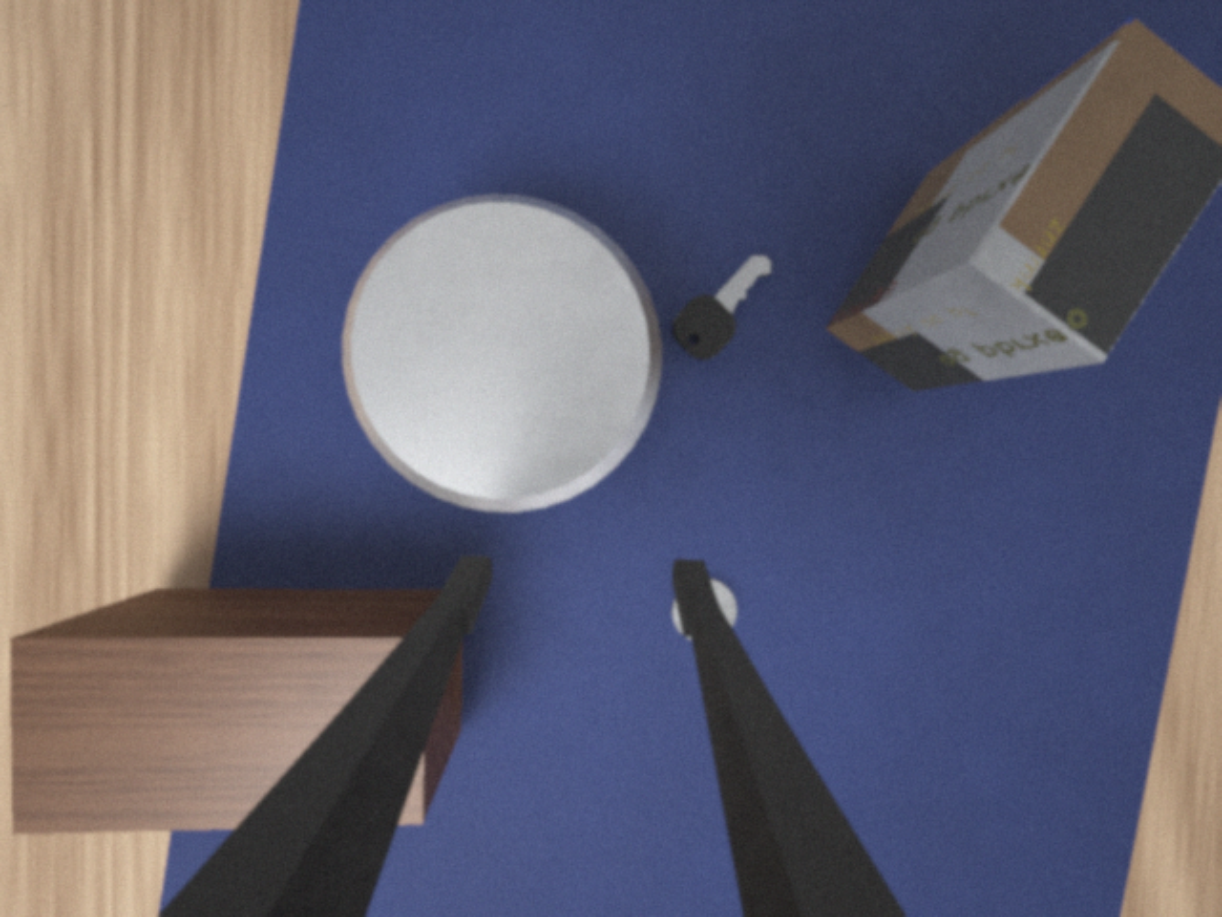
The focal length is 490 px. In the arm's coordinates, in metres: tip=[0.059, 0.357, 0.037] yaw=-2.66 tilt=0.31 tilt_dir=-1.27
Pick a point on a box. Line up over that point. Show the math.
Box: pixel (1045, 222)
Spot straight below the gripper: (581, 535)
Error right in the image ≈ 0.099 m
Error up in the image ≈ 0.080 m
Image right, in the arm's axes = (cos(yaw), sin(yaw)) = (cos(-2.66), sin(-2.66)) = (-0.886, -0.463)
Image up, in the arm's axes = (-sin(yaw), cos(yaw)) = (0.463, -0.886)
Move = error right × image right + error up × image up = 0.099 × (-0.886, -0.463) + 0.080 × (0.463, -0.886) = (-0.051, -0.117) m
Target = tip + move = (0.059, 0.357) + (-0.051, -0.117) = (0.008, 0.240) m
Distance to move = √((-0.051)² + (-0.117)²) = 0.128 m
Lined up to begin with (within 0.02 m)? 0.128 ≥ 0.02, so no
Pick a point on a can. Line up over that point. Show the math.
Can: pixel (501, 352)
Spot straight below the gripper: (581, 535)
Error right in the image ≈ -0.021 m
Error up in the image ≈ 0.054 m
Image right, in the arm's axes = (cos(yaw), sin(yaw)) = (cos(-2.66), sin(-2.66)) = (-0.886, -0.463)
Image up, in the arm's axes = (-sin(yaw), cos(yaw)) = (0.463, -0.886)
Move = error right × image right + error up × image up = -0.021 × (-0.886, -0.463) + 0.054 × (0.463, -0.886) = (0.044, -0.038) m
Target = tip + move = (0.059, 0.357) + (0.044, -0.038) = (0.103, 0.319) m
Distance to move = √(0.044² + (-0.038)²) = 0.058 m
Lined up to begin with (within 0.02 m)? 0.058 ≥ 0.02, so no
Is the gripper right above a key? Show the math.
Key: pixel (716, 312)
Spot straight below the gripper: (581, 535)
Error right in the image ≈ 0.044 m
Error up in the image ≈ 0.075 m
Image right, in the arm's axes = (cos(yaw), sin(yaw)) = (cos(-2.66), sin(-2.66)) = (-0.886, -0.463)
Image up, in the arm's axes = (-sin(yaw), cos(yaw)) = (0.463, -0.886)
Move = error right × image right + error up × image up = 0.044 × (-0.886, -0.463) + 0.075 × (0.463, -0.886) = (-0.004, -0.087) m
Target = tip + move = (0.059, 0.357) + (-0.004, -0.087) = (0.055, 0.270) m
Distance to move = √((-0.004)² + (-0.087)²) = 0.087 m
Lined up (within 0.02 m)? 0.087 ≥ 0.02, so no
